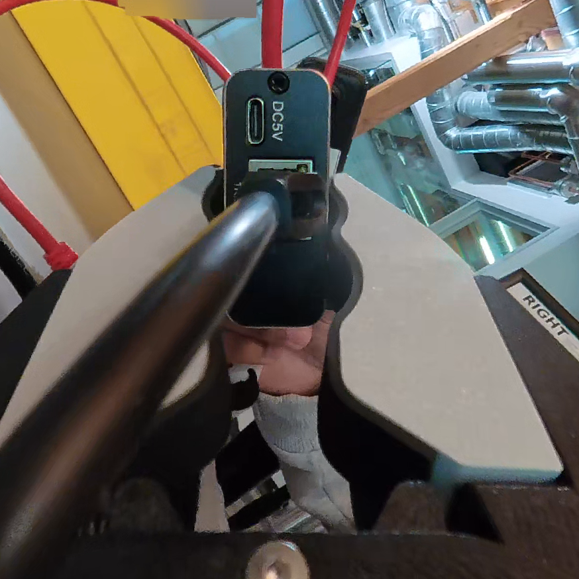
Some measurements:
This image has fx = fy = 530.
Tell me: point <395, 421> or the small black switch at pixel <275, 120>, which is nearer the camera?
point <395, 421>
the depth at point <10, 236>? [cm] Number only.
20.1
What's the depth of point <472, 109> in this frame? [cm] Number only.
392.0
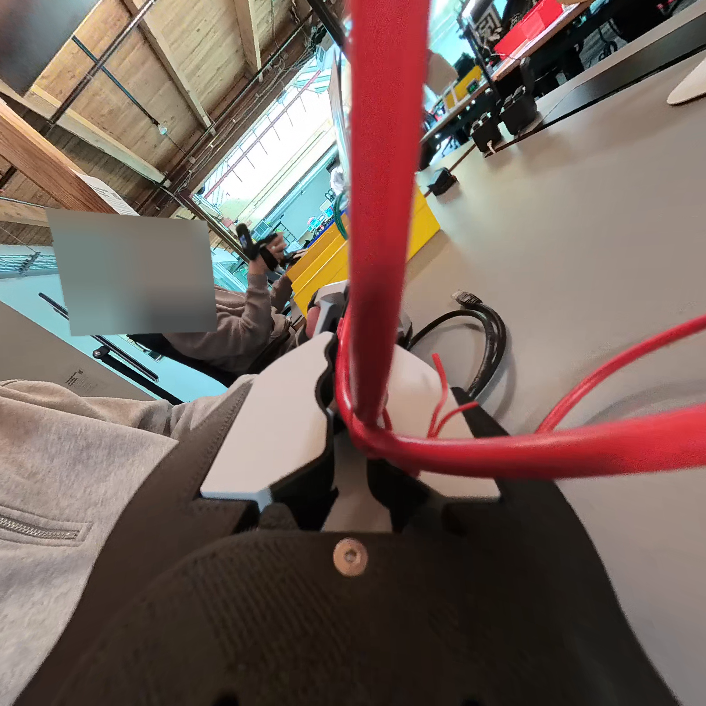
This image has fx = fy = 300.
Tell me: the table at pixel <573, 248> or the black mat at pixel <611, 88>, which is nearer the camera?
table
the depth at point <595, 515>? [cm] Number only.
12.2
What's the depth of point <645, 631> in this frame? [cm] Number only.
9.4
